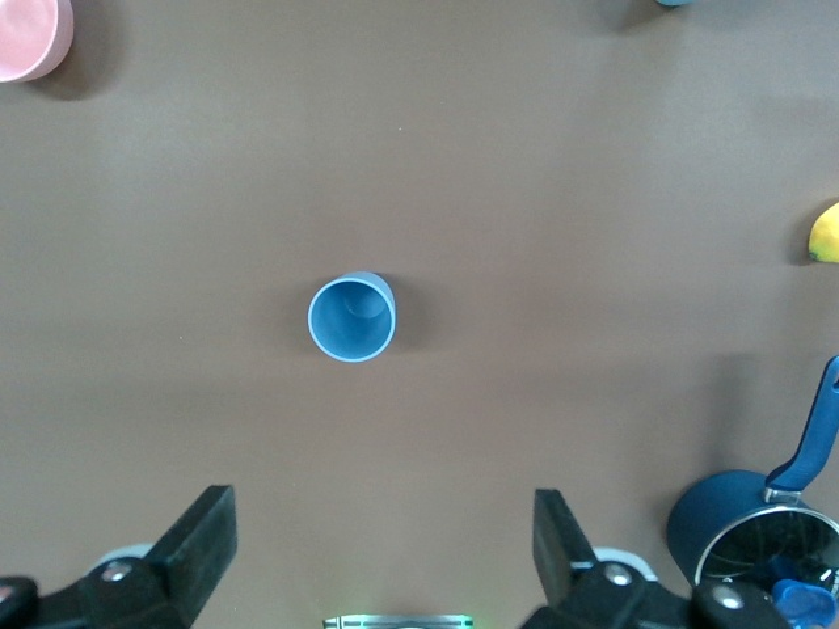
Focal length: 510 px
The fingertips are 40cm off the work surface.
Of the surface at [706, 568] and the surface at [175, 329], the surface at [706, 568] is higher.
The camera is 54cm above the work surface.
